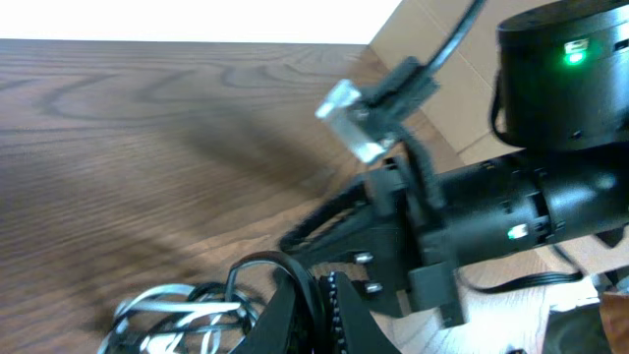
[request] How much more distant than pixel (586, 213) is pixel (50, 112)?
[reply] 18.9 cm
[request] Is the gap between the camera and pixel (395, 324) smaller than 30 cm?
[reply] no
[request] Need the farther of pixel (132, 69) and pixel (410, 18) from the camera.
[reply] pixel (410, 18)
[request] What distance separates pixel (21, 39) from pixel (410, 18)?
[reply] 79.9 cm
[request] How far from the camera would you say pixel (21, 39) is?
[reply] 37.3 cm
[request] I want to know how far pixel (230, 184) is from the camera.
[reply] 42.5 cm
